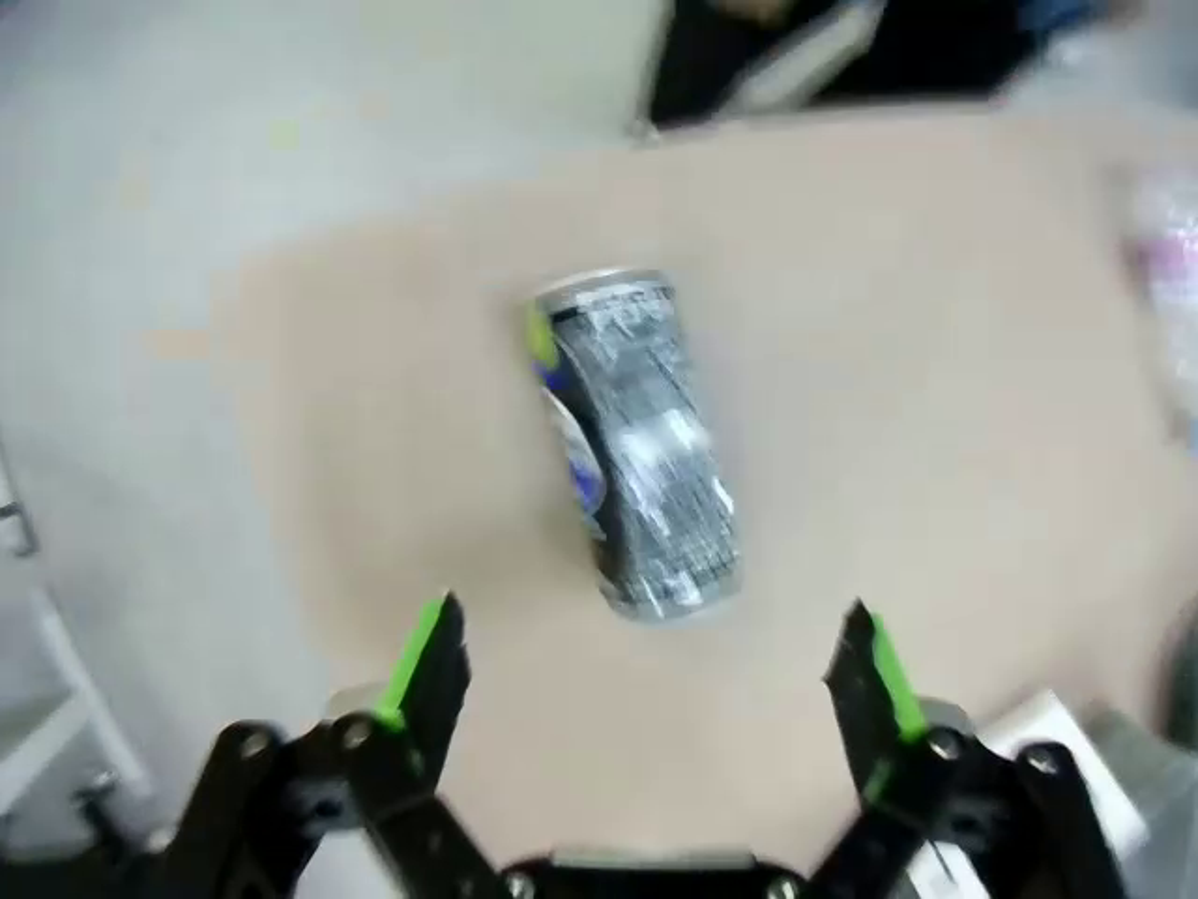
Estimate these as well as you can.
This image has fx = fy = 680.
| length estimate for the dark can | 11.8 cm |
| object width the dark can | 4.8 cm |
| lens-to-dark can distance | 22.0 cm |
